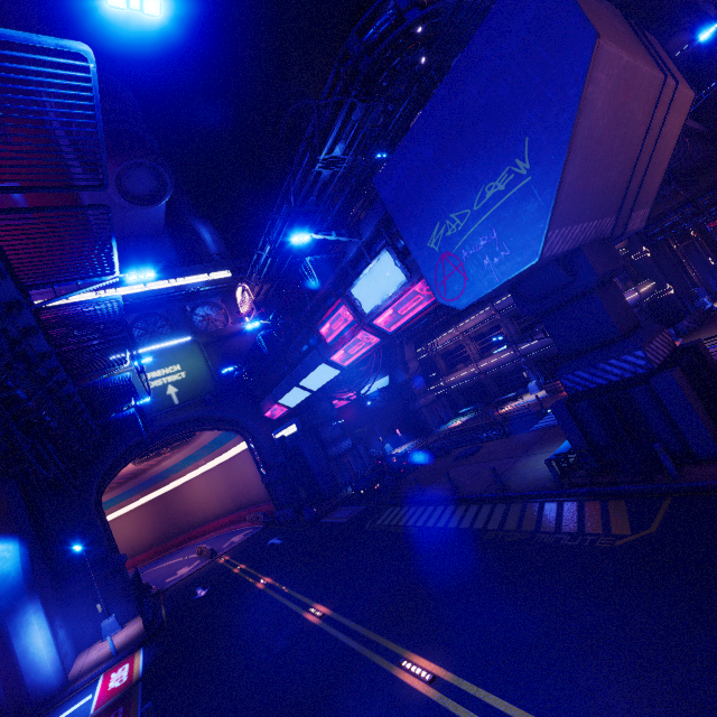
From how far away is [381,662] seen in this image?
30.3 feet

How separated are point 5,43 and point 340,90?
57268 mm

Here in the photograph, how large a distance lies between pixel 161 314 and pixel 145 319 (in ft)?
5.03

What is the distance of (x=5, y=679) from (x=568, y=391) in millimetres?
29624

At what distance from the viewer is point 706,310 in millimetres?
29281

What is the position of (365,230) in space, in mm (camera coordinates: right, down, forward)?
(311, -5471, 15289)

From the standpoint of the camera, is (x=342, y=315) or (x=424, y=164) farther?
(x=342, y=315)

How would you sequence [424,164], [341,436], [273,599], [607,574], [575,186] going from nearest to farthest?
[607,574], [575,186], [424,164], [273,599], [341,436]

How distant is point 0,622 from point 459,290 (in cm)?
2645

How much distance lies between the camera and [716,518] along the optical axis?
8.50 m

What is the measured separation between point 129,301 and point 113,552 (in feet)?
68.2

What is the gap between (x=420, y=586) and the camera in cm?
1173

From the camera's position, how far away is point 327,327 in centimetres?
1945

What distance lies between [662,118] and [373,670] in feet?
63.8

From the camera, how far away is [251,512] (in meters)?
41.8

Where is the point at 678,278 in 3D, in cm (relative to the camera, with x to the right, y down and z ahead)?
(3098, -776, 3472)

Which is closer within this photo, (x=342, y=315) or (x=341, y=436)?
(x=342, y=315)

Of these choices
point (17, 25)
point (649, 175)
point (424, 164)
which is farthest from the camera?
point (17, 25)

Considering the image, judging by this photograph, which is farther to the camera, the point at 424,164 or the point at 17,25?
the point at 17,25

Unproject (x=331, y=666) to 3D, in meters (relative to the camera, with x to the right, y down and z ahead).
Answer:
(-0.77, 8.63, 10.05)

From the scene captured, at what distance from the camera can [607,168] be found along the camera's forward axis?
11039 millimetres

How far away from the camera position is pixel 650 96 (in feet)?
36.3

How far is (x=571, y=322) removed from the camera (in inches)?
512
